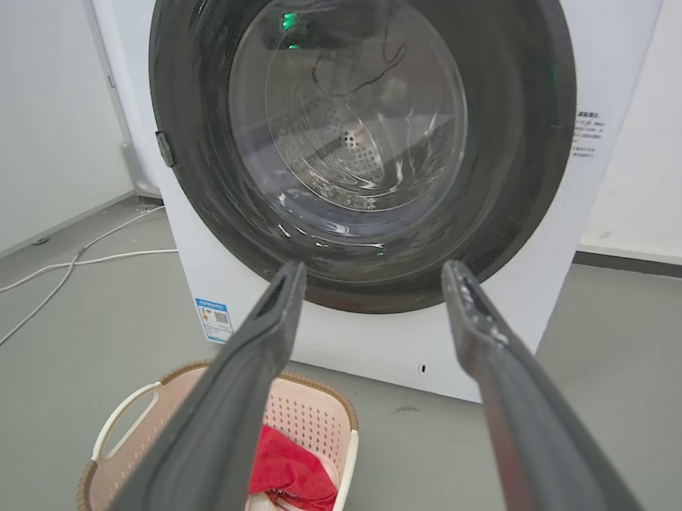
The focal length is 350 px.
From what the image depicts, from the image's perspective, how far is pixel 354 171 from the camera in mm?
482

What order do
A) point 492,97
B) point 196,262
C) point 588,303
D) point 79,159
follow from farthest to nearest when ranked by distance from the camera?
point 79,159 > point 588,303 > point 196,262 > point 492,97

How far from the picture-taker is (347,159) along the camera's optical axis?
477 millimetres

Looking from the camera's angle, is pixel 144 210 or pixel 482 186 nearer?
pixel 482 186

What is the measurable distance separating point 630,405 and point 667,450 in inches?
3.64

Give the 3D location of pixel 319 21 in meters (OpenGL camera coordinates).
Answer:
(-0.024, 0.257, -0.378)

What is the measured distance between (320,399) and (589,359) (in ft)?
2.007

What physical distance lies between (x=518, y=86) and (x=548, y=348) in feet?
2.132

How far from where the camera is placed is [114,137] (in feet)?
4.152

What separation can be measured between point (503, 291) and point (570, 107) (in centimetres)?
25.9

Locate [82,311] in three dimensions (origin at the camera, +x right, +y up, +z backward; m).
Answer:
(-0.656, -0.141, -0.918)

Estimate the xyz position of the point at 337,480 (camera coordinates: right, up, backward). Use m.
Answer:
(-0.006, -0.337, -0.521)

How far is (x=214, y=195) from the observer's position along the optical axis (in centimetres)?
50.4

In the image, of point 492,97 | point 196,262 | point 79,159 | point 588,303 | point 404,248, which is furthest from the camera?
point 79,159

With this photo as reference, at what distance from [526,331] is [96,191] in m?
1.395

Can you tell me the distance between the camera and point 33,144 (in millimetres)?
1041

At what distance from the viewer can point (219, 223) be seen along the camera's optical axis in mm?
523

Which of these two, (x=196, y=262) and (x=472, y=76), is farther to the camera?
(x=196, y=262)

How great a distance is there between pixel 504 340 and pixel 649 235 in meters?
1.155

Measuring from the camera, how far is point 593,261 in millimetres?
990

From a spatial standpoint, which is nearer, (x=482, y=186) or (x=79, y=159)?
(x=482, y=186)

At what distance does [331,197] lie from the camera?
51.0cm

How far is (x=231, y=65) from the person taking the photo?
0.424 meters
